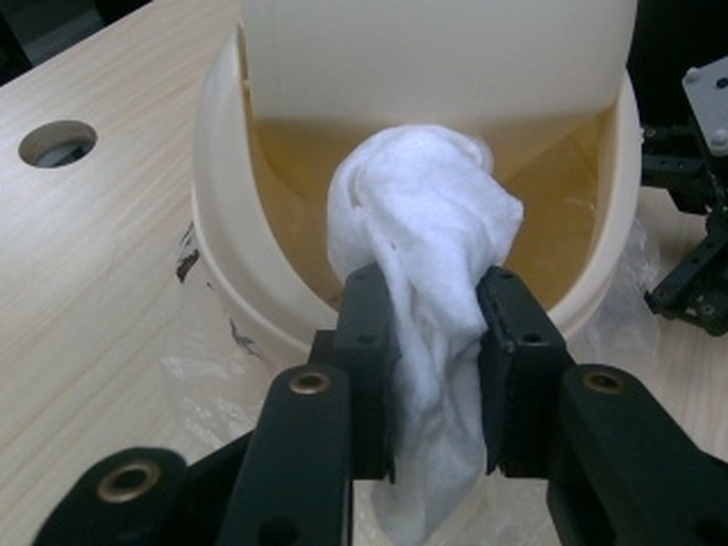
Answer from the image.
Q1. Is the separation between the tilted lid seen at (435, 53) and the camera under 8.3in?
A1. Yes.

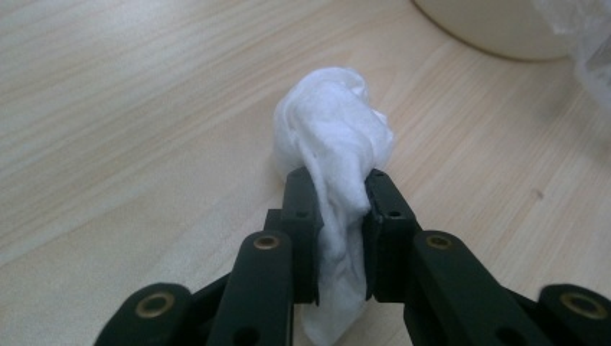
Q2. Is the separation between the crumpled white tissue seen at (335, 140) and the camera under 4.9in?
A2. Yes.

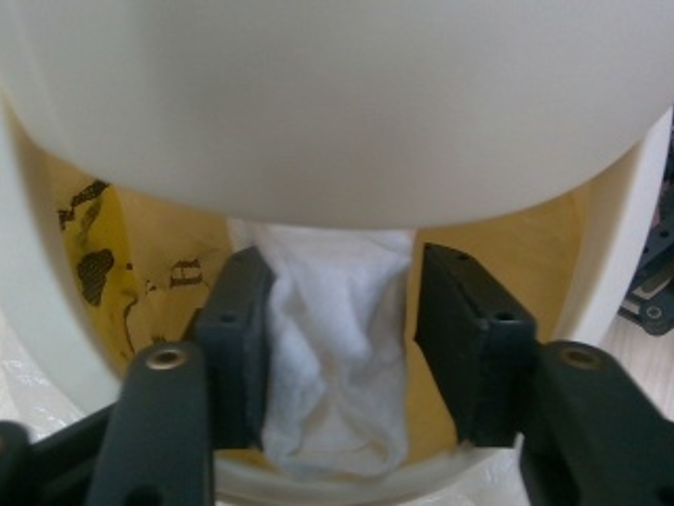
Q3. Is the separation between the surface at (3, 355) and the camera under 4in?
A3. No.

